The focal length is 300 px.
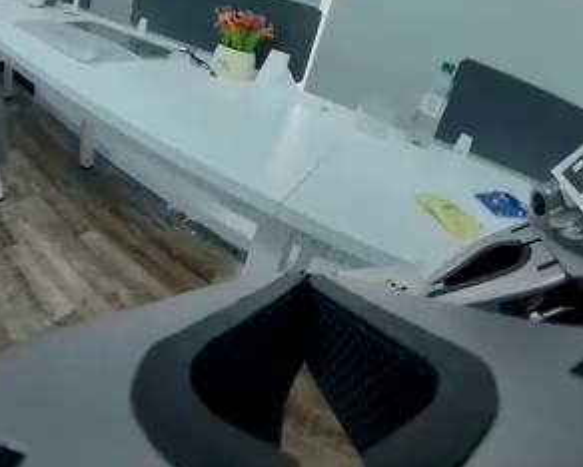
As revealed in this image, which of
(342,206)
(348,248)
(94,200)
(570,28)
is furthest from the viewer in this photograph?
(94,200)

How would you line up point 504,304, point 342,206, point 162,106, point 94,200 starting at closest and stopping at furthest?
point 504,304, point 342,206, point 162,106, point 94,200

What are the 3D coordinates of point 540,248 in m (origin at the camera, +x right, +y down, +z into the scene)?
(0.169, 0.022, 0.180)

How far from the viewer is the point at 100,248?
1.09 metres

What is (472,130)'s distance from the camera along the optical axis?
0.69m

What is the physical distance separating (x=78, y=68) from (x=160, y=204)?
952 millimetres

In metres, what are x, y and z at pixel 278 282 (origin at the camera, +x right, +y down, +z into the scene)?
(-0.005, 0.017, 0.110)

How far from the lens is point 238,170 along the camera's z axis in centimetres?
36.8

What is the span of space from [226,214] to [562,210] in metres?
1.28

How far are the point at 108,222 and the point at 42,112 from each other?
1202mm

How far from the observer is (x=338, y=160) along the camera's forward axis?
485 millimetres

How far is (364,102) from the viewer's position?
0.67 meters

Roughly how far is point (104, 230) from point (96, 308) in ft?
1.21

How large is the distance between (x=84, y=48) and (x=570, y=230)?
850 millimetres

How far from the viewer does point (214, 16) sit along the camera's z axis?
30.63 inches

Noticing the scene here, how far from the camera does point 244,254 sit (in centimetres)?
132.2

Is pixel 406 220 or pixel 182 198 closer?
pixel 406 220

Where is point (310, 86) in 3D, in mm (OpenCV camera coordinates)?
(73, -567, 1077)

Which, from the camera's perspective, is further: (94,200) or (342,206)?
(94,200)

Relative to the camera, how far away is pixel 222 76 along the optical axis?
70.3 cm

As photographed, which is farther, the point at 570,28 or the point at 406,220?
the point at 570,28

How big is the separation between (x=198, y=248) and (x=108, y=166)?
0.73 m

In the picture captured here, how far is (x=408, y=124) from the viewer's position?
1009 mm
